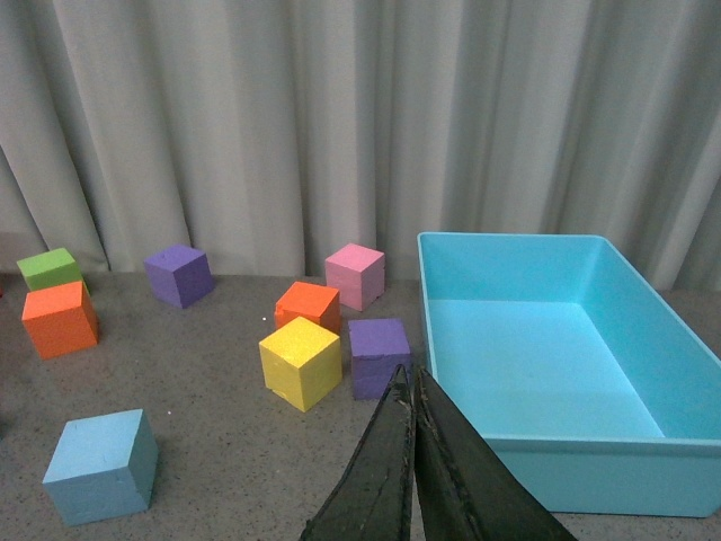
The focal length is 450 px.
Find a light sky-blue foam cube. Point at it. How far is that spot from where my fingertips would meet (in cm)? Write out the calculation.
Where the fingertips would meet: at (396, 377), depth: about 10.0 cm
Light sky-blue foam cube: at (101, 470), depth: about 33.0 cm
Forward = object depth - fingertip depth = 33.0 - 10.0 = 23.0 cm
Right of the fingertips: about -20.0 cm
Down from the fingertips: about 12.2 cm
Distance = sqrt(forward^2 + right^2 + down^2) = sqrt(23.0^2 + (-20.0)^2 + 12.2^2) = 32.8 cm
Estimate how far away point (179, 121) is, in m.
0.61
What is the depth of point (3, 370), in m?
0.52
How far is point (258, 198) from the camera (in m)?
0.63
